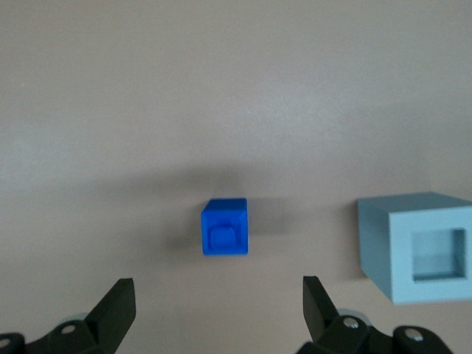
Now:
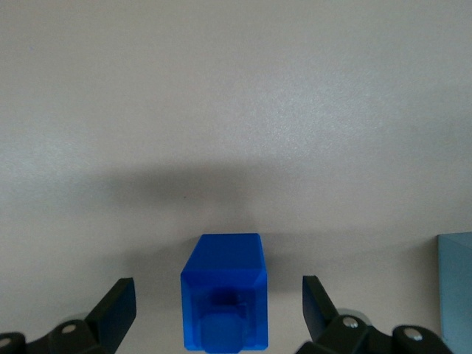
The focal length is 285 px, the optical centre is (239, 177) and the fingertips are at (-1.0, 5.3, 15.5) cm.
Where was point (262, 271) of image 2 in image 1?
[245, 211]
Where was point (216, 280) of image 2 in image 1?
[218, 215]
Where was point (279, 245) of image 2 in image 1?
[258, 205]
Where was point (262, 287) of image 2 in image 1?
[244, 219]
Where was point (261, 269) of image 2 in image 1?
[244, 210]
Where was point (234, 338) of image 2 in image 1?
[227, 242]
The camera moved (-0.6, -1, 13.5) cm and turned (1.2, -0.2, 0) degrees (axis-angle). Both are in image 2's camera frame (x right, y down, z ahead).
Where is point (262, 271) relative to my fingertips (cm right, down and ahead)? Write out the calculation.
Same point in image 1: (245, 211)
Lens distortion: small
Without the rotation = (245, 211) rotated by (-1.2, 0.2, 0) degrees = (246, 217)
Disparity in y = 217 − 271 = -54 px
Pixels from centre = 217 − 177 = 40 px
Depth = (focal length × move down − pixels from centre × move ahead) / disparity = (285 × (-1) − 40 × 13.5) / (-54) = (-285 − 540) / (-54) = -825 / (-54) = 15.3 cm
Right of the camera = (x − centre x) × depth / focal length = (262 − 239) × 15.3 / 285 = 1.2 cm
Down from the camera = (y − centre y) × depth / focal length = (271 − 177) × 15.3 / 285 = 5.0 cm
Offset = (right, down, depth) − fingertips = (1.2, 5.0, 15.3) − (-1.0, 5.3, 15.5) = (2.2, -0.3, -0.2) cm
Between the fingers? maybe
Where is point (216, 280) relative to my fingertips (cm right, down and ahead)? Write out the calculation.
Same point in image 1: (218, 215)
Lens distortion: small
Without the rotation = (218, 215) rotated by (-1.2, 0.2, 0) degrees = (219, 221)
Disparity in y = 221 − 280 = -59 px
Pixels from centre = 221 − 177 = 44 px
Depth = (focal length × move down − pixels from centre × move ahead) / disparity = (285 × (-1) − 44 × 13.5) / (-59) = (-285 − 594) / (-59) = -879 / (-59) = 14.9 cm
Right of the camera = (x − centre x) × depth / focal length = (216 − 239) × 14.9 / 285 = -1.2 cm
Down from the camera = (y − centre y) × depth / focal length = (280 − 177) × 14.9 / 285 = 5.4 cm
Offset = (right, down, depth) − fingertips = (-1.2, 5.4, 14.9) − (-1.0, 5.3, 15.5) = (-0.2, 0.1, -0.6) cm
Between the fingers? yes
